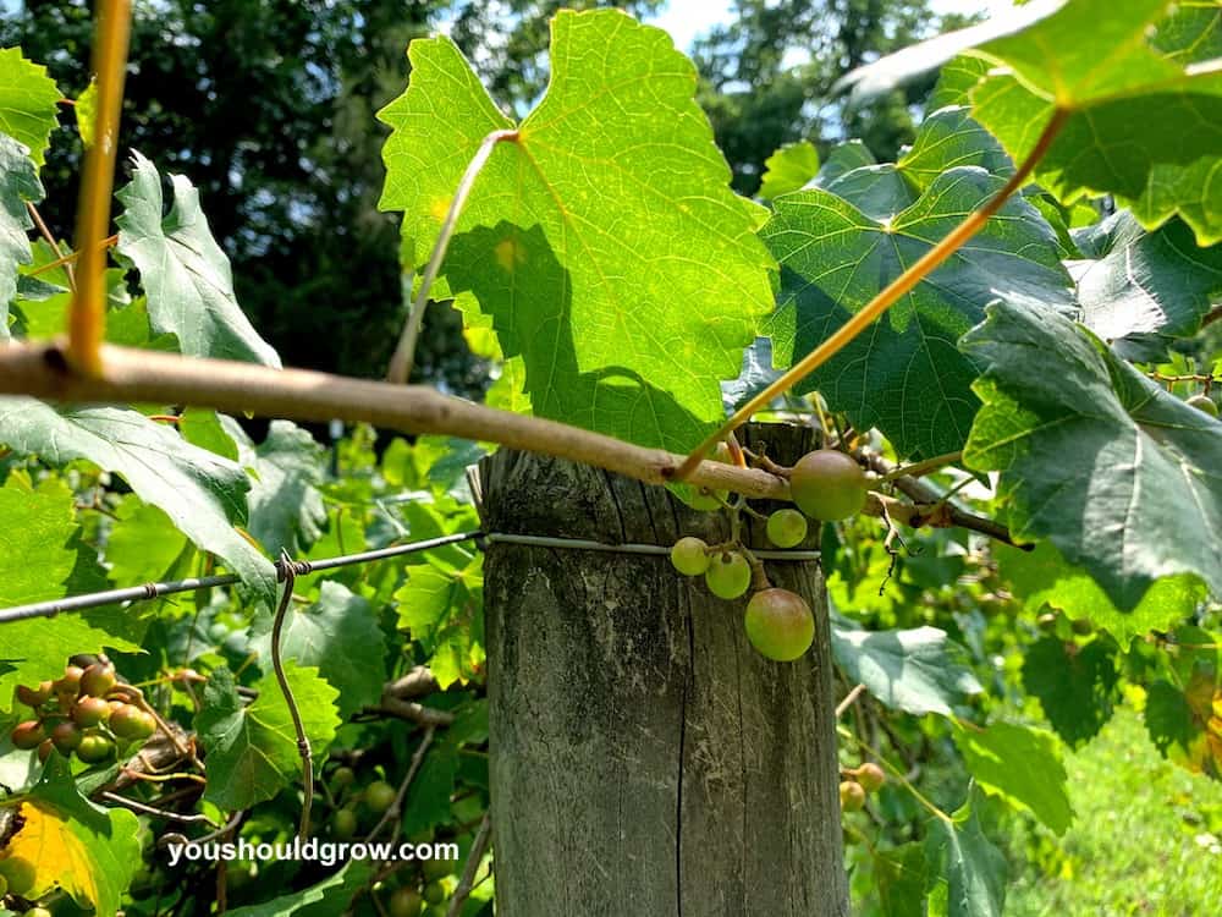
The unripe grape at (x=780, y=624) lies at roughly 14.8 in from the camera.
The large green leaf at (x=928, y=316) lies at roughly 16.5 in from the camera.
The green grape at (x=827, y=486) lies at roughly 14.1 in from the camera.
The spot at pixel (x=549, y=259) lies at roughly 15.4 in from the camera.
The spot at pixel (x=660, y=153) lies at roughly 14.6 in from the camera.
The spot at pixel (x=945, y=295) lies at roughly 16.6 in from the camera.
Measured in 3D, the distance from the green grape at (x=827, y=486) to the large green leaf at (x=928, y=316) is 3.4 in.
